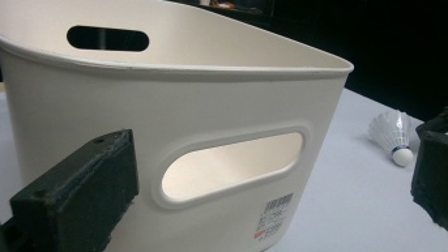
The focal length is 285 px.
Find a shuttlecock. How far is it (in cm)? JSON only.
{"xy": [391, 136], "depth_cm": 42.2}
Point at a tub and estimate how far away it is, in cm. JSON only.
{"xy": [169, 95], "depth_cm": 10.5}
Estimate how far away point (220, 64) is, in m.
0.30
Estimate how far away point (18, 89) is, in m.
0.10
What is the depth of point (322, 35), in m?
1.55
